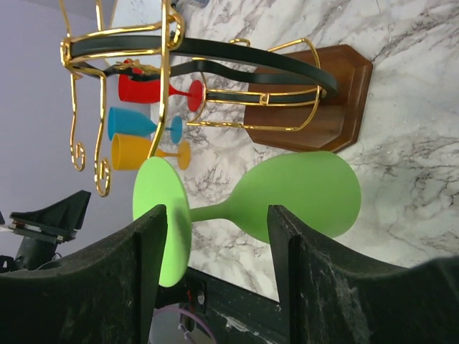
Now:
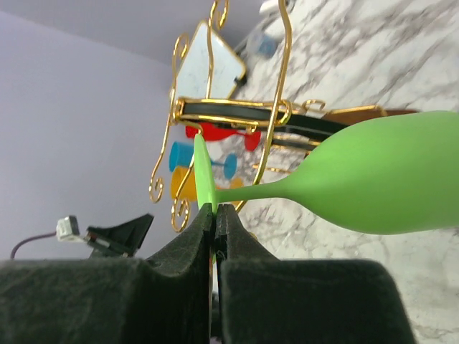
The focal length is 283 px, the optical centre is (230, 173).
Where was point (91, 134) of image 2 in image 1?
[15, 107]
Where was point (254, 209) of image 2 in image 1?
[201, 171]
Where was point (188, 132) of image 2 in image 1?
[121, 94]
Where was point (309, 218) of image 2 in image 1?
hidden
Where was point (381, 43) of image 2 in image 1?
out of view
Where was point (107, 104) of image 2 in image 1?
[29, 71]
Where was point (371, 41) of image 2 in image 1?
out of view
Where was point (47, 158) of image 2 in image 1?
out of view
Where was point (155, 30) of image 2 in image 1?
out of view
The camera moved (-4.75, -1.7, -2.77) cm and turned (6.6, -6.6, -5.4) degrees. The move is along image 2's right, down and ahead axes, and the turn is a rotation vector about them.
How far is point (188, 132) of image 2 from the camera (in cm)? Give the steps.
Same point in image 1: (121, 94)
Lens distortion: small
Corrected for the turn = (121, 94) rotated by (-6.6, 6.6, 5.4) degrees = (165, 123)
Disparity in x = 165 - 188 = -23 px
Pixels from centre = 165 - 230 = -65 px
Depth = (focal length * move right - pixels from centre * move ahead) / disparity = (283 * (-4.75) - (-65) * (-2.77)) / (-23) = (-1344.25 - 180.05) / (-23) = -1524.3 / (-23) = 66.3 cm
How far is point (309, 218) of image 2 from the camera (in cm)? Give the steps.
Same point in image 1: hidden, so can't triangulate
Depth ~ 50.0 cm
